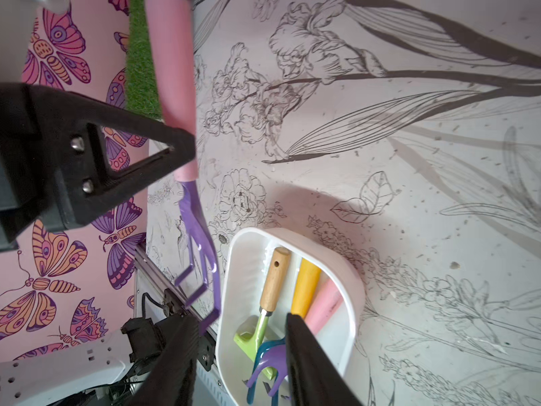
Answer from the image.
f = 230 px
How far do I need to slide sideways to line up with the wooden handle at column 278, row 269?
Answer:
right by 4.6 cm
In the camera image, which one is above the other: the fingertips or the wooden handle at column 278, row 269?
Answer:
the wooden handle at column 278, row 269
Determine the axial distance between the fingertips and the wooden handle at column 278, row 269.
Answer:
16.6 cm
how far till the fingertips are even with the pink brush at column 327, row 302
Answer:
11.2 cm
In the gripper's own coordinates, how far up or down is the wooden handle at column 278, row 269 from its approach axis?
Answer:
down by 12.3 cm
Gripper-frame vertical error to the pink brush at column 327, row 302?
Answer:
down by 11.5 cm
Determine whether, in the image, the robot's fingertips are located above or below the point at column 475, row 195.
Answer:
below
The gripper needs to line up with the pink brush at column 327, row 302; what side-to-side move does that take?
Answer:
right by 9.1 cm
